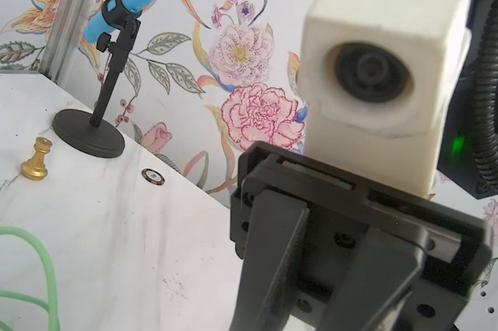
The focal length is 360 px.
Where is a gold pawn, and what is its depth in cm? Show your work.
Pixel: (31, 168)
Endpoints: (28, 178), (50, 141)
Size in pixels = sqrt((50 - 28)^2 + (178 - 141)^2) = 43 px
Real size: about 5.0 cm
Distance from the camera = focal length * real size / size in pixels = 360 * 5.0 / 43 = 41.9 cm
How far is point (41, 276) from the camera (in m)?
0.34
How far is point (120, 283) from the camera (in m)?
0.38
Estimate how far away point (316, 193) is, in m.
0.13
